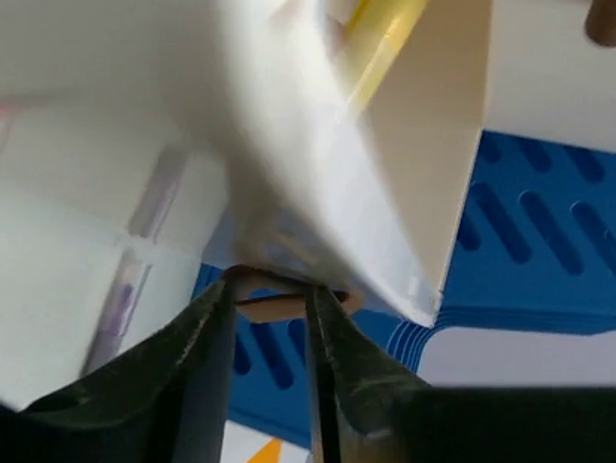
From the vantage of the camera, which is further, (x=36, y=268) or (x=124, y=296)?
(x=124, y=296)

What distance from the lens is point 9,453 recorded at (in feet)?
0.137

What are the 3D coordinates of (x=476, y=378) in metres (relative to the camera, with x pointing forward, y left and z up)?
(0.948, -0.270, -0.236)

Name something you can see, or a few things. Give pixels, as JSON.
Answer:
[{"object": "yellow marker", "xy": [391, 6]}]

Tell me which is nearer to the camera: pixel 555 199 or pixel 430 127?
pixel 430 127

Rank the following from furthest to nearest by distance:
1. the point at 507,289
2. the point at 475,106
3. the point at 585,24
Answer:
1. the point at 507,289
2. the point at 475,106
3. the point at 585,24

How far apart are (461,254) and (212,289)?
9.16 inches

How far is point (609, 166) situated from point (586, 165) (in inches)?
0.45

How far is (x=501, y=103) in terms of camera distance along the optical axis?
0.801 ft

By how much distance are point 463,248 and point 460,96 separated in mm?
113

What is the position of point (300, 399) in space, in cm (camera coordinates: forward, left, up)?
(34.2, 0.4, -9.8)

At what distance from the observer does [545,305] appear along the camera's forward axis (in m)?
0.323

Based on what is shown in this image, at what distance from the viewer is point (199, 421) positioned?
4.03 inches

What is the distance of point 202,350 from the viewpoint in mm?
104

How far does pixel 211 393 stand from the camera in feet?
0.382

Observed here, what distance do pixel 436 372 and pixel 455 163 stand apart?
2.527ft

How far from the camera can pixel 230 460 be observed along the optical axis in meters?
0.512

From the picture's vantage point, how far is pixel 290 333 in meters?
0.351
